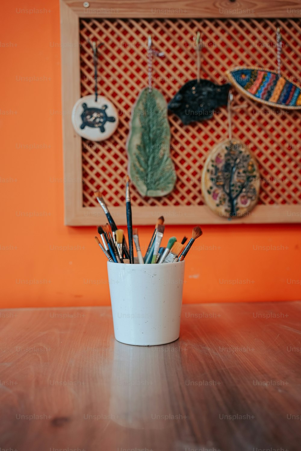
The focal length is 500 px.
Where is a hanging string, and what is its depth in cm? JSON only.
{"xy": [95, 63], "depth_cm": 81.6}
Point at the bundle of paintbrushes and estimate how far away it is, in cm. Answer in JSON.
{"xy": [154, 246], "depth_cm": 66.5}
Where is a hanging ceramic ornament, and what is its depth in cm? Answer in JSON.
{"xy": [150, 140], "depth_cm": 82.4}
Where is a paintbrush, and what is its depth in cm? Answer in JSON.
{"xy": [129, 219], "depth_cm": 65.8}
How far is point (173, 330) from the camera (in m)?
0.643
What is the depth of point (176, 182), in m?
0.842
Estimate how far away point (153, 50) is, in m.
0.829
